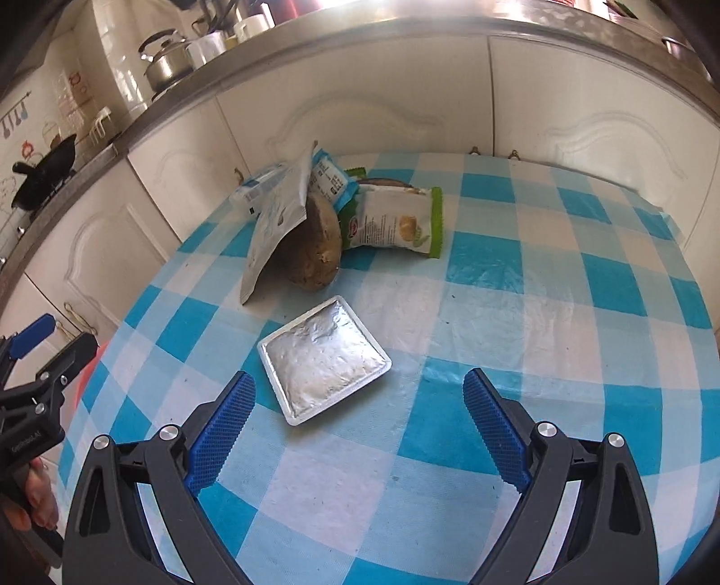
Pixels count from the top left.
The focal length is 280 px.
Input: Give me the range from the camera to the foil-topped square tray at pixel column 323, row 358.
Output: It's roughly 5.9 inches from the lens.
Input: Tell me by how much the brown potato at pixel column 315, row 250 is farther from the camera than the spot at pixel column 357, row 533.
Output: Estimated 3.0 inches.
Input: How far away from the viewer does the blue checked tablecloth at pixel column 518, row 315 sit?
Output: 6.0 inches from the camera.
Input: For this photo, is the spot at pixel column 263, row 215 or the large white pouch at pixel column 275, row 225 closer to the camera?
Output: Pretty sure it's the large white pouch at pixel column 275, row 225.
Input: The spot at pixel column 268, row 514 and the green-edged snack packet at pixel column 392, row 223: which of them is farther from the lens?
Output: The green-edged snack packet at pixel column 392, row 223 sits farther back.
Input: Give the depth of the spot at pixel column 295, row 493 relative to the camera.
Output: Looks like 4.4 inches.
